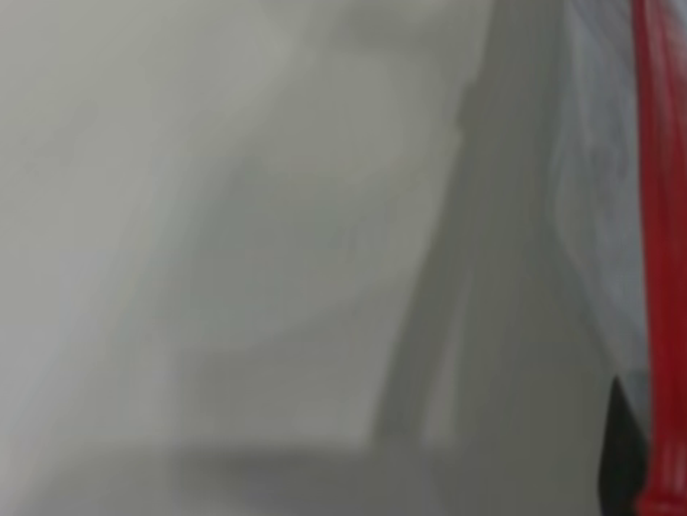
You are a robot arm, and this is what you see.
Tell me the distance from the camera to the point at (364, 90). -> The point at (364, 90) appears at a camera distance of 198 millimeters.
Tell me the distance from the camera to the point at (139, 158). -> The point at (139, 158) appears at a camera distance of 188 millimeters.
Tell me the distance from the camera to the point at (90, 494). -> The point at (90, 494) appears at a camera distance of 169 millimeters.
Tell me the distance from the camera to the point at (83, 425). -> The point at (83, 425) appears at a camera distance of 172 millimeters.
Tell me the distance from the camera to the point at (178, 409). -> The point at (178, 409) appears at a camera distance of 175 millimeters.
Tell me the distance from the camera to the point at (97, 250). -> The point at (97, 250) appears at a camera distance of 182 millimeters.
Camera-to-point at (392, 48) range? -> From the viewpoint of this photo, the point at (392, 48) is 202 millimeters away.
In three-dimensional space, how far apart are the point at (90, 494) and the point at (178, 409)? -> Measured point to point, the point at (90, 494) and the point at (178, 409) are 22 millimeters apart.
